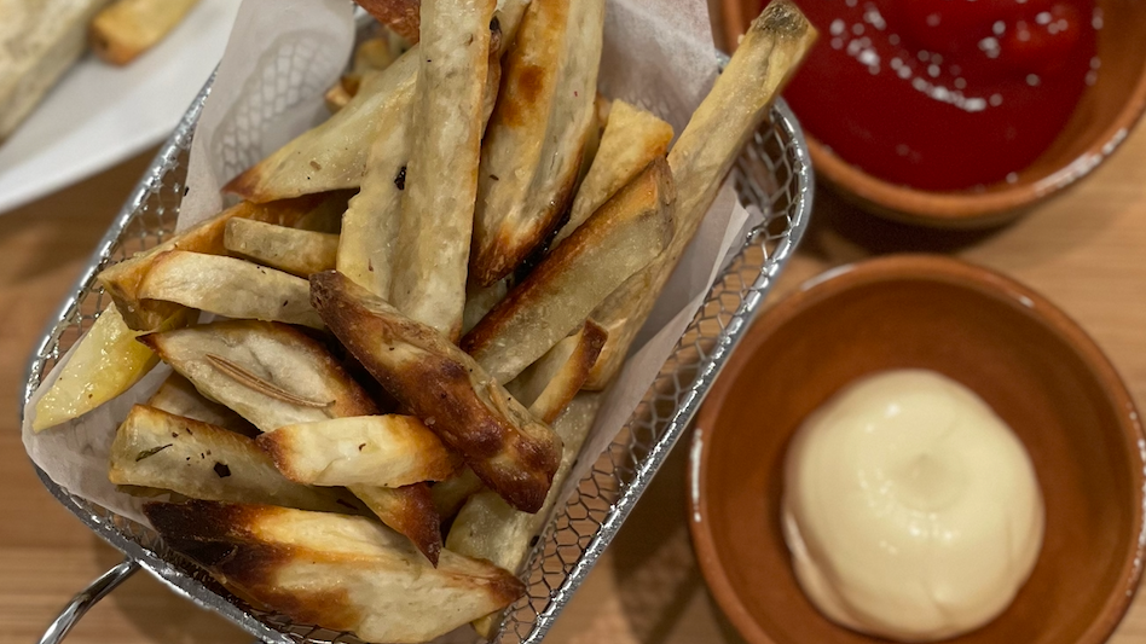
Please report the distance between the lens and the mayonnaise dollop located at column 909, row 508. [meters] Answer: 0.309m
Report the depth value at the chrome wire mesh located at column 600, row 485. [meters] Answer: 0.306m
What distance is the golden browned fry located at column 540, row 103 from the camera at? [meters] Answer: 0.257m
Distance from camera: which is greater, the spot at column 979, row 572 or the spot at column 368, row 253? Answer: the spot at column 979, row 572
